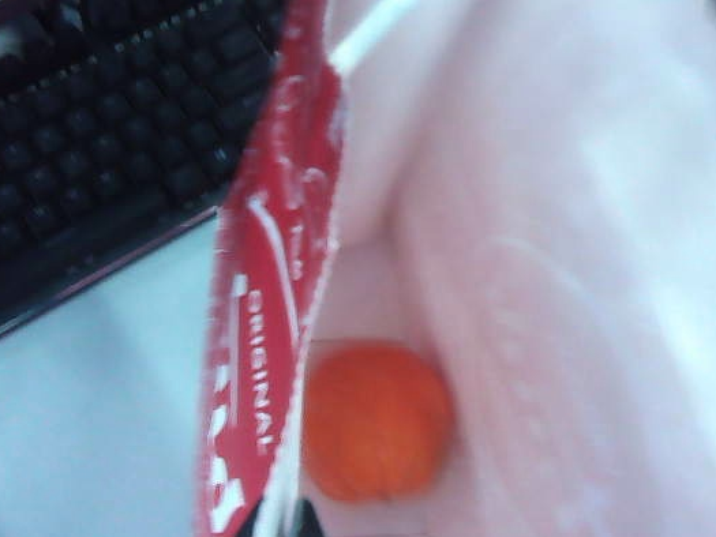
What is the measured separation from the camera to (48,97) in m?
0.354

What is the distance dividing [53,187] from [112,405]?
0.409 feet

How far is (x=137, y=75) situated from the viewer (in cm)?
36.6

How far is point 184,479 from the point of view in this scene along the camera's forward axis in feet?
1.077

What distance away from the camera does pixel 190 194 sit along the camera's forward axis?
35.3 centimetres

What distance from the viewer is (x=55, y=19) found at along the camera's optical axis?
0.369 m

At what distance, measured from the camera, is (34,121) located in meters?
0.350

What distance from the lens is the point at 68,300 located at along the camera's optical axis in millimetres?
350

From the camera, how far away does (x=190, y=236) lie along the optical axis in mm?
373

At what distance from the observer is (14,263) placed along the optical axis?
0.328 meters

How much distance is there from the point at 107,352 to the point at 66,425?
1.70 inches

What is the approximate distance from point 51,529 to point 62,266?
5.32 inches

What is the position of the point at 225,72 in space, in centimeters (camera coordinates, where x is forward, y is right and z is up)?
(37.4, -8.0, 11.9)

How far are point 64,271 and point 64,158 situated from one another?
0.064 m

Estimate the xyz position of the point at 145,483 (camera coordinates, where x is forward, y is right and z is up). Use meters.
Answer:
(0.325, -0.112, -0.113)

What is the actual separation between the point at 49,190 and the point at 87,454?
145mm

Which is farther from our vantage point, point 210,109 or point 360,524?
point 210,109

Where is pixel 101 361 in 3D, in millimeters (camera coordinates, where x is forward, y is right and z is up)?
(344, -143, -52)

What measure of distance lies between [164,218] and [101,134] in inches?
2.42

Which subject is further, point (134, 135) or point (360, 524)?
point (134, 135)

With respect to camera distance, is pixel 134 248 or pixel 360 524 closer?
pixel 360 524
